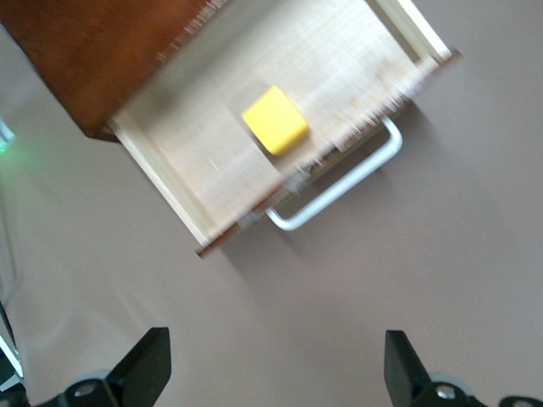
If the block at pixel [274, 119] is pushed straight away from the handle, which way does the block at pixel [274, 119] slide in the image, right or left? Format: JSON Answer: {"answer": "left"}
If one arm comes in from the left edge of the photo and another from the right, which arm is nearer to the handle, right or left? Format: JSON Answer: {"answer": "right"}
